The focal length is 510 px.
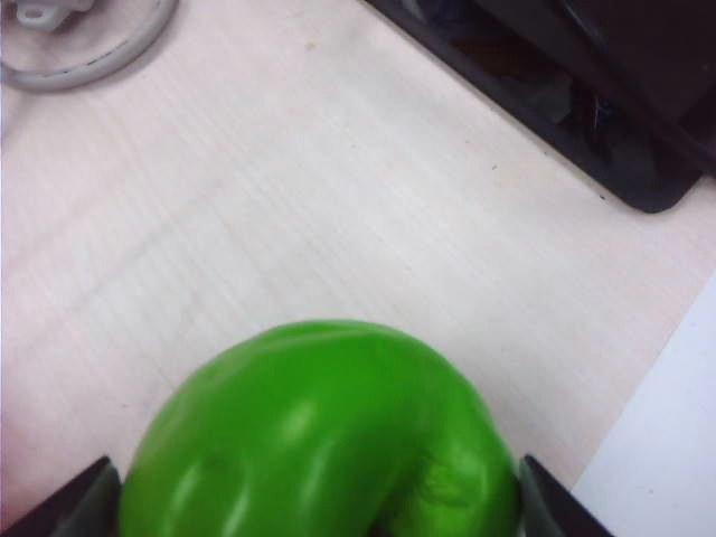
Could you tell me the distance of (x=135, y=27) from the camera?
0.193m

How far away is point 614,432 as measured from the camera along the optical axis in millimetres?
148

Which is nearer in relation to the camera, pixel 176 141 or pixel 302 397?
pixel 302 397

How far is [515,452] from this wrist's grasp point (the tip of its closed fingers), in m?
0.076

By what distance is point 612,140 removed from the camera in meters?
0.170

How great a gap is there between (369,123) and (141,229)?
86 millimetres

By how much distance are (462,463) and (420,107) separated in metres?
0.130

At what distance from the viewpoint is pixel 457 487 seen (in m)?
0.086

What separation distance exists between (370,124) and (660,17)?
0.104 metres

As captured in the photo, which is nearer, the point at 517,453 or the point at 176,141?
the point at 517,453

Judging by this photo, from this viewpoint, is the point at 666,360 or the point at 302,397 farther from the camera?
the point at 666,360

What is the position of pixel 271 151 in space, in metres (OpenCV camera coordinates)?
(-0.033, -0.040, 0.178)

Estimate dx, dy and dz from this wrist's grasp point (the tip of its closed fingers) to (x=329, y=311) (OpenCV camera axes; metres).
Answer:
(-0.002, -0.023, 0.066)

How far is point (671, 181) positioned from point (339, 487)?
149 mm

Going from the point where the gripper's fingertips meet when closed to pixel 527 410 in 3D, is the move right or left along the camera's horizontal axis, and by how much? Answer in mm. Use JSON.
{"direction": "right", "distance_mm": 57}

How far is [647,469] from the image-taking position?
0.476 feet

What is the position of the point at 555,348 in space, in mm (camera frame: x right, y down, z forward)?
(58, 25, 156)

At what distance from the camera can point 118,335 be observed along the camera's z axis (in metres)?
0.163

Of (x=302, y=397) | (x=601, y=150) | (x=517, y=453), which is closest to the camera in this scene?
(x=302, y=397)

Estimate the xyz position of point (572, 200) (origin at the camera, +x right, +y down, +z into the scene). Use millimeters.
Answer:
(68, -22, 168)

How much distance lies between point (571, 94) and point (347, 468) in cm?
15.0

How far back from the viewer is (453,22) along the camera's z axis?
0.186 meters

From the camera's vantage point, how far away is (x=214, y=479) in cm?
7.6

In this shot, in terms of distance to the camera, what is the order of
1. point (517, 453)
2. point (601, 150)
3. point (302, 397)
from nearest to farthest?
point (302, 397), point (517, 453), point (601, 150)

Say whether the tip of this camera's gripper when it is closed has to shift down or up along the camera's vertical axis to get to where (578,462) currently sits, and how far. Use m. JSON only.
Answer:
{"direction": "down", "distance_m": 0.019}

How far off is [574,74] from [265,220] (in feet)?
0.382

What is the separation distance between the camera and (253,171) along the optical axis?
17.7cm
